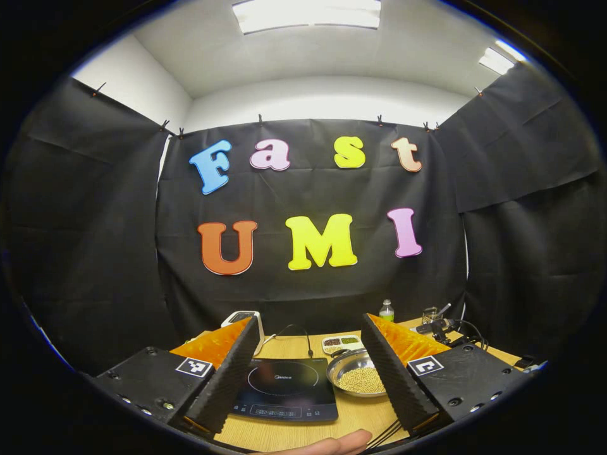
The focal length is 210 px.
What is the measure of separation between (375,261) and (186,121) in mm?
2276

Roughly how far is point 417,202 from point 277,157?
815mm

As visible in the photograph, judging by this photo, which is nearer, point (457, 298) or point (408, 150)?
point (457, 298)

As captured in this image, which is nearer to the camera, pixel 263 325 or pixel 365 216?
pixel 263 325

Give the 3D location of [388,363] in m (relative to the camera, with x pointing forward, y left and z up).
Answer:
(0.078, -0.045, -0.083)

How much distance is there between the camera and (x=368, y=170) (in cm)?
103.5

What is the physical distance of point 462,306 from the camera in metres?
0.79

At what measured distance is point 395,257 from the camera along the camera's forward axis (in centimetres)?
92.9

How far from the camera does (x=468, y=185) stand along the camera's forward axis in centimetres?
85.1

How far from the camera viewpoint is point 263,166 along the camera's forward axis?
1.03 metres

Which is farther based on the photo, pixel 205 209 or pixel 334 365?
pixel 205 209

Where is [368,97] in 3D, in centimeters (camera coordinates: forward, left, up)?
(147.6, -60.2, 141.5)

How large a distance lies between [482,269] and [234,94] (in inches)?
107.00

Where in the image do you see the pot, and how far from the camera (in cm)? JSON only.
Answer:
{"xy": [357, 378], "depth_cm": 38.3}

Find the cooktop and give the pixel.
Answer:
(284, 388)

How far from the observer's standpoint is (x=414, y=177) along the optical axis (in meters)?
1.01

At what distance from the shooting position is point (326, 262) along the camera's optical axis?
951 millimetres

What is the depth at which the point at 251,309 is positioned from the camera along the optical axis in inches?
34.57

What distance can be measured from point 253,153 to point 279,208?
0.41m
